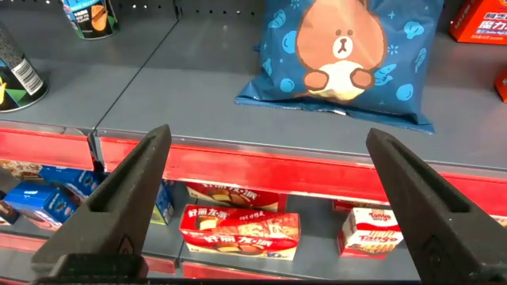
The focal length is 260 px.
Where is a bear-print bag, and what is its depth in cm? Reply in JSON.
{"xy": [345, 47], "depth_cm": 25.7}
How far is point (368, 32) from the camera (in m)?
0.251
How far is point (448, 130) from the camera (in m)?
0.284
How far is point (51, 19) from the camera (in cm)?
46.1
